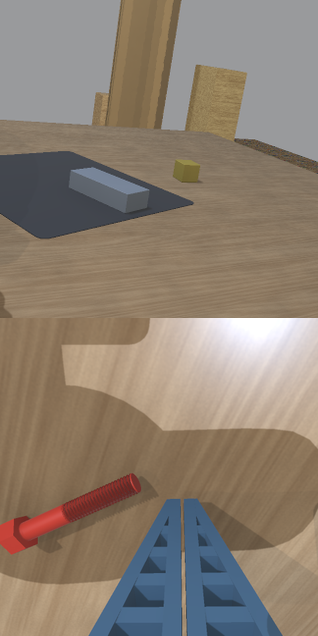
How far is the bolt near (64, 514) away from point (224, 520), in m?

Around 0.048m.

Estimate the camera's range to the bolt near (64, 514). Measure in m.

Roughly 0.090m from the viewpoint.

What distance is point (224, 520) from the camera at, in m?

The depth is 0.098m.

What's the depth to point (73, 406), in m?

Point (73, 406) sits about 0.081m away.

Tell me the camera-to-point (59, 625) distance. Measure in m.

Maybe 0.125m.

